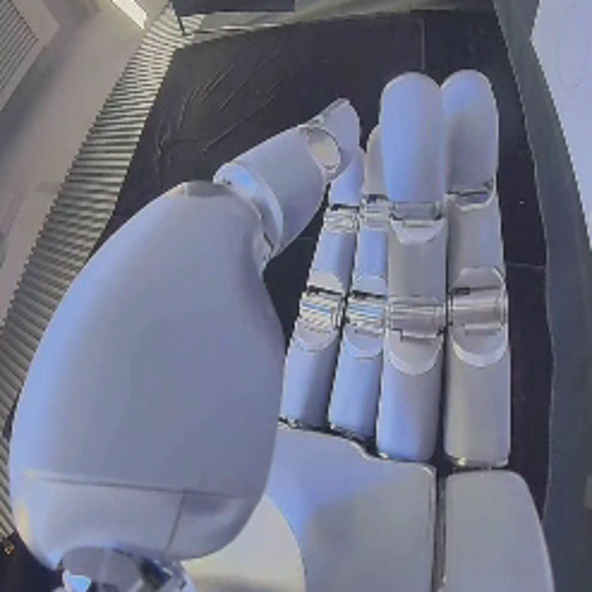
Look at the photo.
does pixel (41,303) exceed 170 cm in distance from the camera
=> no
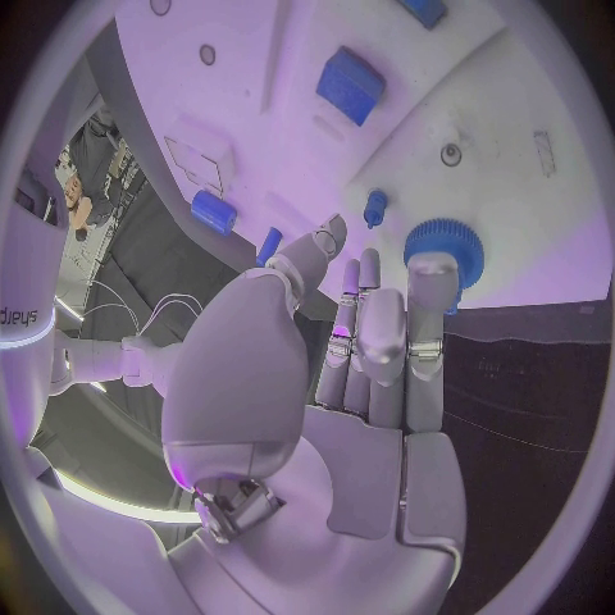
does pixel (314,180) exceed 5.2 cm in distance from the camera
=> yes
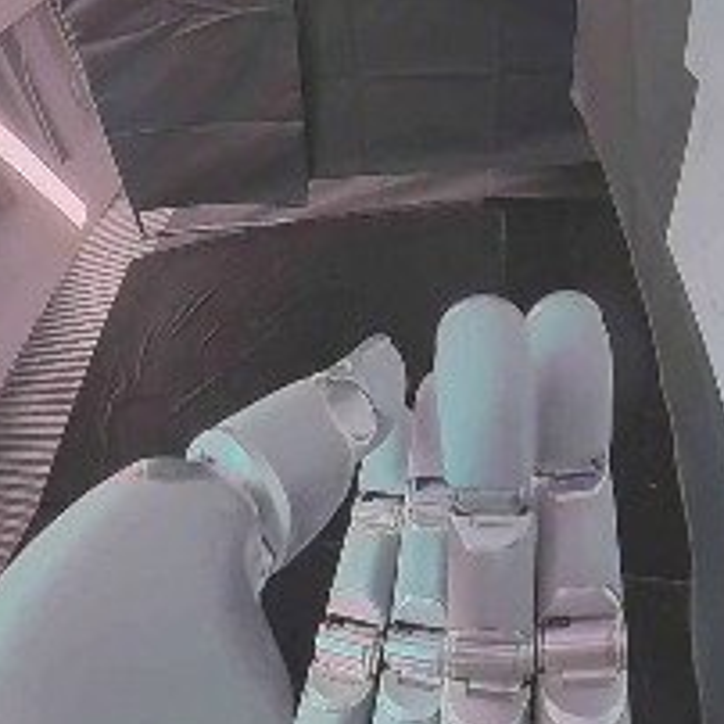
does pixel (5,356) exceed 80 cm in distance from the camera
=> yes
